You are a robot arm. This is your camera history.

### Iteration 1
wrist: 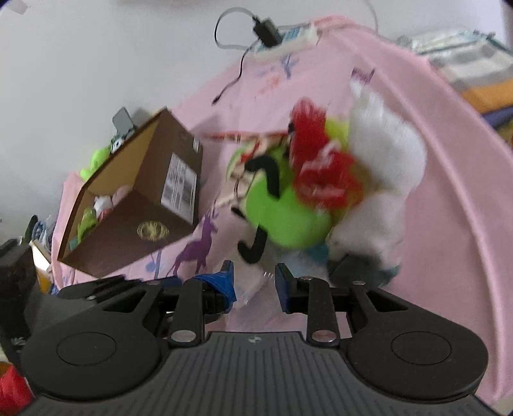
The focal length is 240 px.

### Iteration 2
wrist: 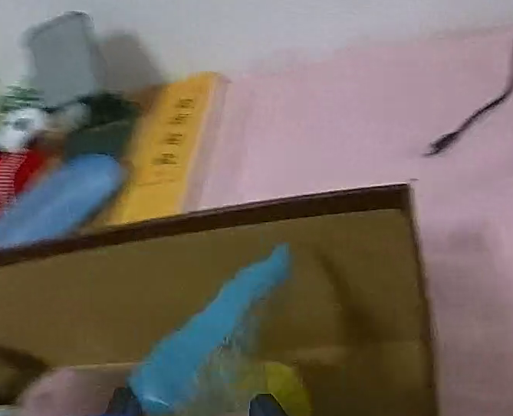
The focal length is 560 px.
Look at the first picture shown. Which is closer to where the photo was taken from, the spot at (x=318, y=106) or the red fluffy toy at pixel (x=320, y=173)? the red fluffy toy at pixel (x=320, y=173)
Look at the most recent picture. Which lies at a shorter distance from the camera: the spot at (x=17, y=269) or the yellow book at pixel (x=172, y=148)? the spot at (x=17, y=269)
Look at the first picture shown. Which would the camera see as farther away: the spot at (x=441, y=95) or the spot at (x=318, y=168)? the spot at (x=441, y=95)
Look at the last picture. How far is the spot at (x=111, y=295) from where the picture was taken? about 28.7 centimetres
